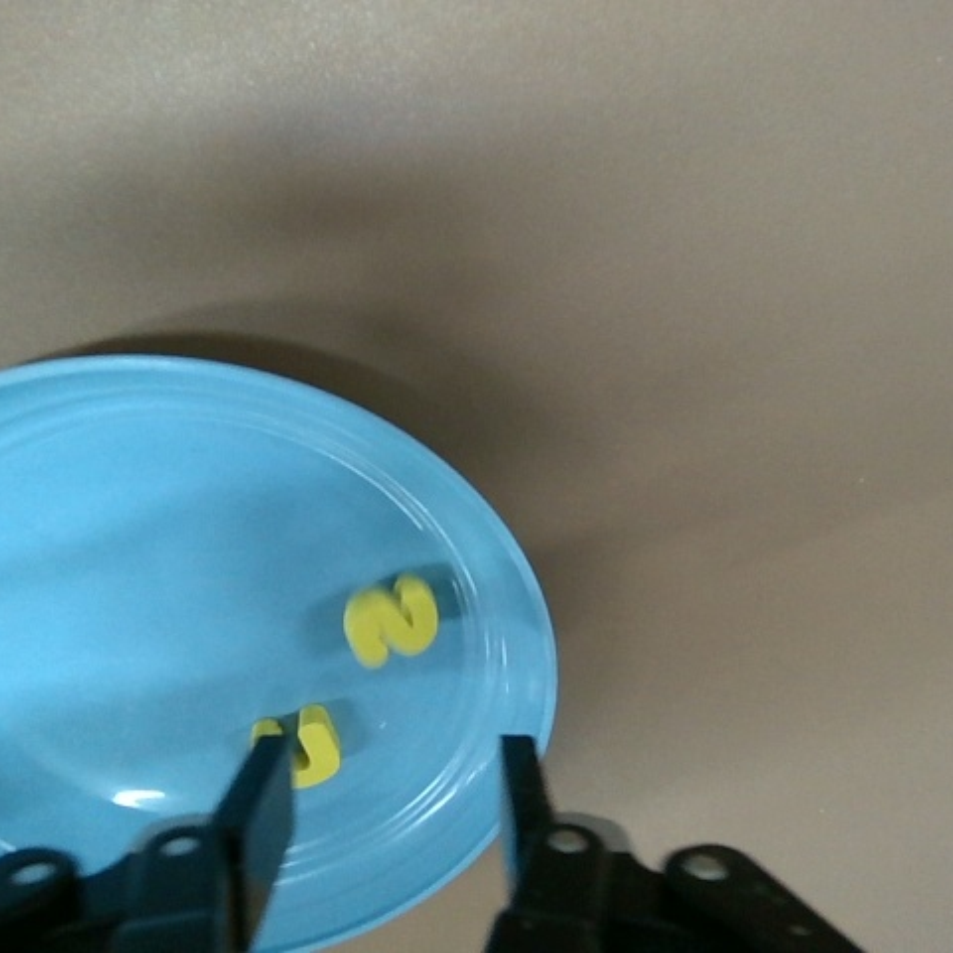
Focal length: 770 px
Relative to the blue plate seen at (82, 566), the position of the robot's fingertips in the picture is lower.
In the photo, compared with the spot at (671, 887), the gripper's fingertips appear higher.
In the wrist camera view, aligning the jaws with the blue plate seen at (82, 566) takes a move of 81 mm to the left and 39 mm up.
